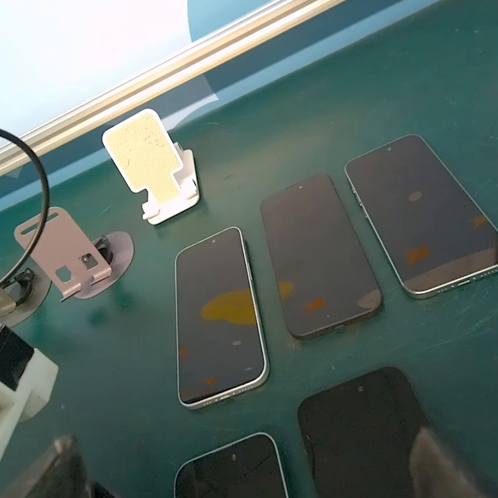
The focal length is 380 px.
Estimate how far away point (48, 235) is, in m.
0.366
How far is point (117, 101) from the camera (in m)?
0.525
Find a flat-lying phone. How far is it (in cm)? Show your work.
Pixel: (220, 338)
Endpoints: (176, 324), (258, 310)
Size in the image = √((258 - 176)² + (324 - 310)²) = 83 px
Physical size ≈ 7.2 cm
Distance = focal length · physical size / size in the image = 380 · 7.2 / 83 = 33.0 cm
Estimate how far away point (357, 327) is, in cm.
26.6
